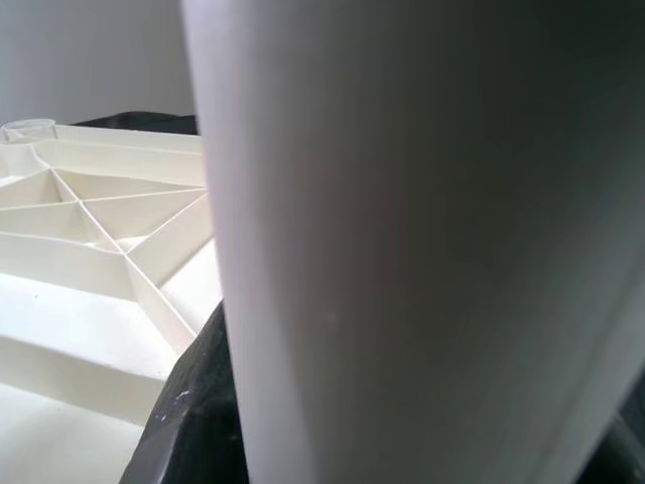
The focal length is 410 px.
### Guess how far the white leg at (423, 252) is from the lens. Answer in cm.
5.3 cm

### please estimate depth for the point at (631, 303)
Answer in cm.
6.3 cm

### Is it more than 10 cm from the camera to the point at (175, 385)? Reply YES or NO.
NO

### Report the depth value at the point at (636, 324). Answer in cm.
6.6 cm

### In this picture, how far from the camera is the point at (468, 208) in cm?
5.1 cm

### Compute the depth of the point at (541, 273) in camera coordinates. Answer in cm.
5.5 cm

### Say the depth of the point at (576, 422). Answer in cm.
6.8 cm

